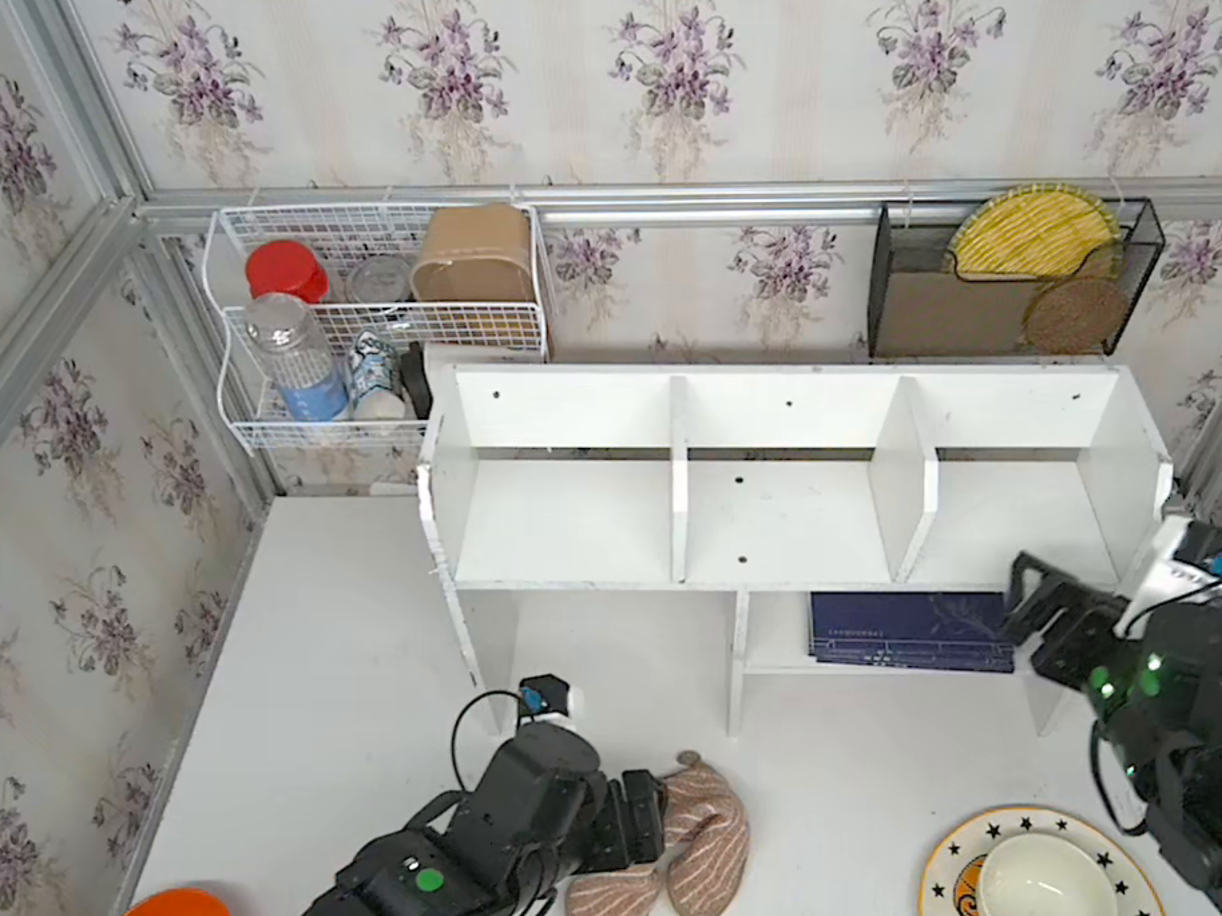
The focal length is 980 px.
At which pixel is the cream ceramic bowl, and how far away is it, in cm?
(1046, 897), 87.9 cm
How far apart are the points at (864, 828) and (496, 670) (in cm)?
42.3
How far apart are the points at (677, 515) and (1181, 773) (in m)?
0.384
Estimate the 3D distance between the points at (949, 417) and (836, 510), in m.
0.127
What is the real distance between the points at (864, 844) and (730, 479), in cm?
36.6
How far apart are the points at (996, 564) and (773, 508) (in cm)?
19.8
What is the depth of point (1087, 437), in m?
0.865
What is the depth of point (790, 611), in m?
0.956
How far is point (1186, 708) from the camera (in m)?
0.557
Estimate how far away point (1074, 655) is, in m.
0.672
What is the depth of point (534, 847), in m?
0.607
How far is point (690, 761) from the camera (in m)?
0.980
